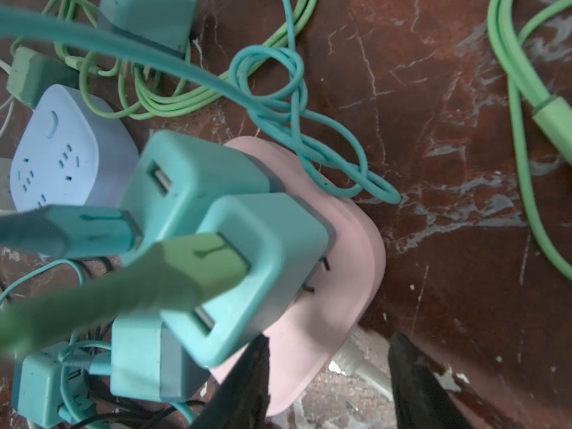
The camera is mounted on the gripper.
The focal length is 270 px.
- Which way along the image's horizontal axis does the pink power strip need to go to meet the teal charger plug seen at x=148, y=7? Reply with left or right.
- left
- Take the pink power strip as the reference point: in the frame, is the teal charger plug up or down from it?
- up
